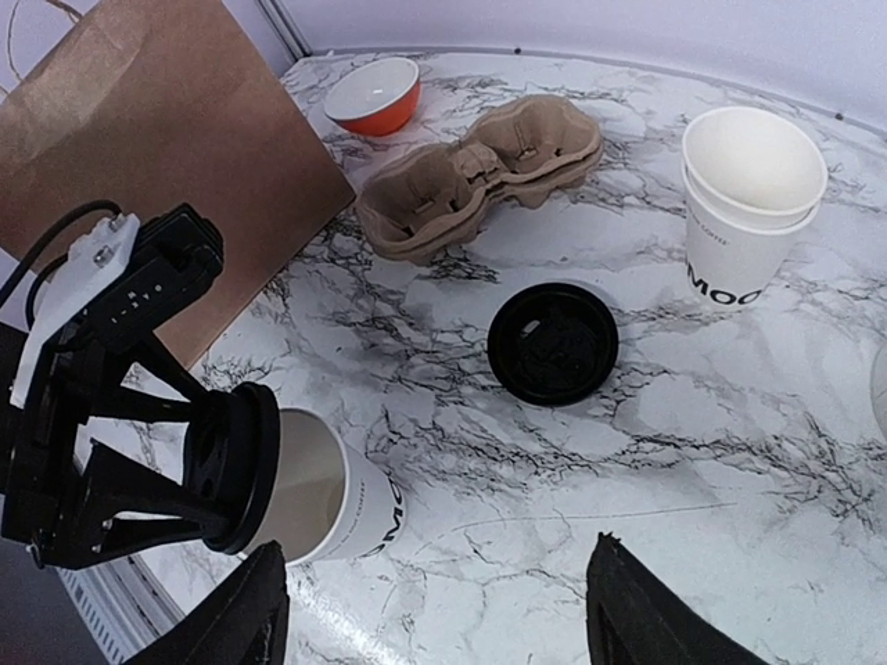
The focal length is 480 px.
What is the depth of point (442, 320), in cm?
37.9
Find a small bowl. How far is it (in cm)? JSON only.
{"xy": [380, 111], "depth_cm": 46.0}
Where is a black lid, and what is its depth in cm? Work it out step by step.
Location: (552, 340)
Endpoints: (488, 344), (617, 344)
Size in the image = 617 - 488 = 129 px
Real size ≈ 8.9 cm
Depth = focal length · real size / size in the image = 480 · 8.9 / 129 = 33.1 cm
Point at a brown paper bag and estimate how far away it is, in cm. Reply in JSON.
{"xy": [155, 110], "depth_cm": 29.9}
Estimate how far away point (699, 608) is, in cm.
22.3
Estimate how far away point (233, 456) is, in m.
0.188
